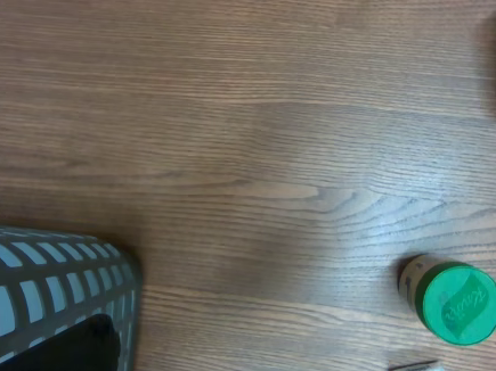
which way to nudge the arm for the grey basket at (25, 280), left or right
left
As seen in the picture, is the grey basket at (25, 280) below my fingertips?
no
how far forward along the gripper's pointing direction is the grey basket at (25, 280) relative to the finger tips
around 9.1 cm
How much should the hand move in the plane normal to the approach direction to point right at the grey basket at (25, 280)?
left by 14.9 cm, down by 5.3 cm
